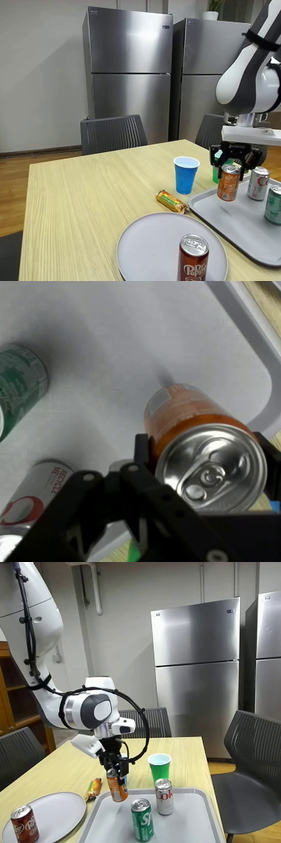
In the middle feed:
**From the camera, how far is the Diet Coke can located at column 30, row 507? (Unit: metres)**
Around 0.23 metres

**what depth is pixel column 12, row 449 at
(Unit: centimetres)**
Around 29 centimetres

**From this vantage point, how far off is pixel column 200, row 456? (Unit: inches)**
Around 5 inches

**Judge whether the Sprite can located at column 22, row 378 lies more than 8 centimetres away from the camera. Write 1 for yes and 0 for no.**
1

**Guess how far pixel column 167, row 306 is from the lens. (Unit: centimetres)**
Around 24 centimetres

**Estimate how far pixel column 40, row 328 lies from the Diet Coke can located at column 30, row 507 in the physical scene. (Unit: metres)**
Around 0.15 metres

